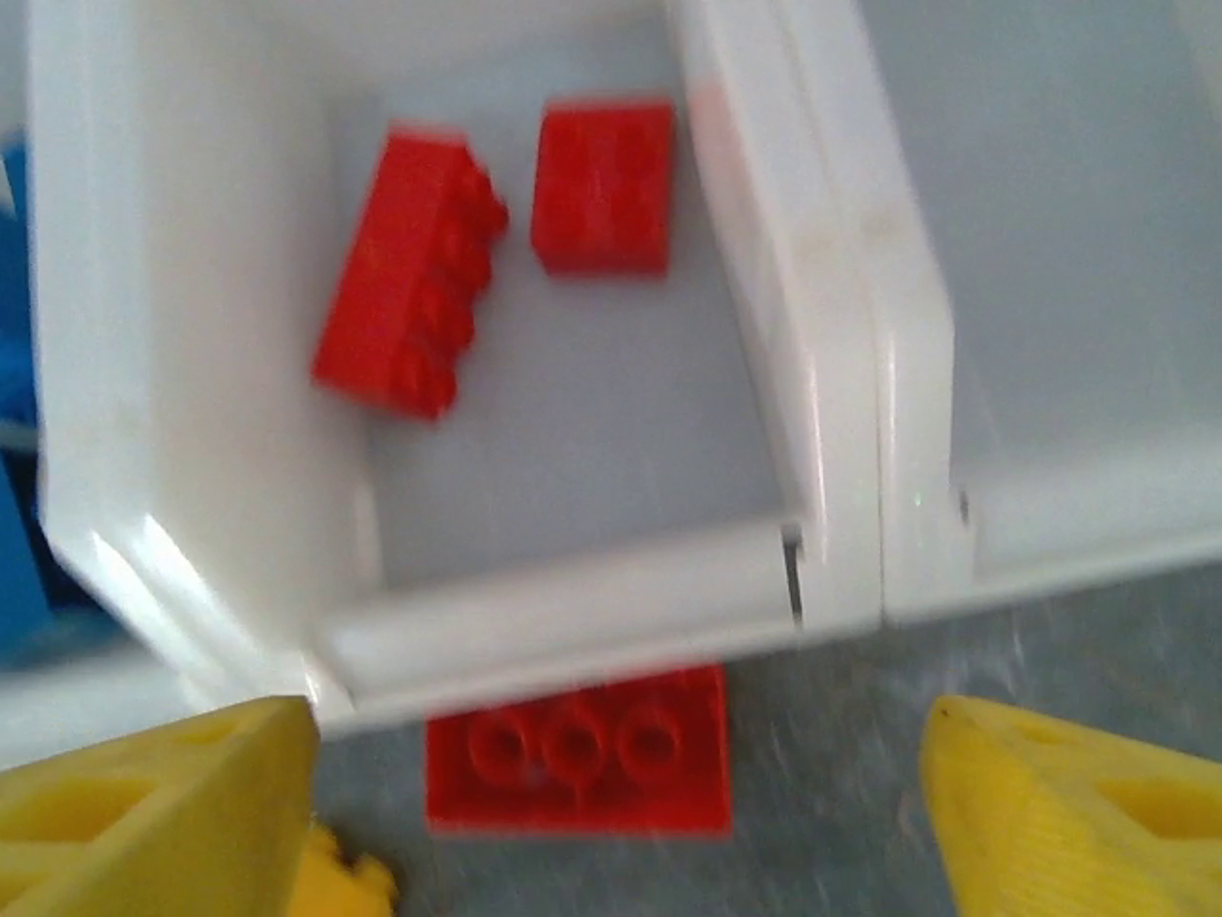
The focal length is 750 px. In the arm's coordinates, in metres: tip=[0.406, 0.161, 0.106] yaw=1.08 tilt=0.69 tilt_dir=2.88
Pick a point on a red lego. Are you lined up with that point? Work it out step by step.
Red lego: pixel (617, 759)
Spot straight below the gripper: (678, 688)
Error right in the picture ≈ -0.013 m
Error up in the picture ≈ -0.015 m
Picture right, in the arm's axes = (cos(yaw), sin(yaw)) = (cos(1.08), sin(1.08)) = (0.471, 0.882)
Picture up, in the arm's axes = (-sin(yaw), cos(yaw)) = (-0.882, 0.471)
Move = error right × picture right + error up × picture up = -0.013 × (0.471, 0.882) + (-0.015) × (-0.882, 0.471) = (0.007, -0.019) m
Goal = tip + move = (0.406, 0.161) + (0.007, -0.019) = (0.413, 0.142) m
Length of the move = √(0.007² + (-0.019)²) = 0.02025 m
Lined up (within 0.02 m)? 0.02025 ≥ 0.02, so no
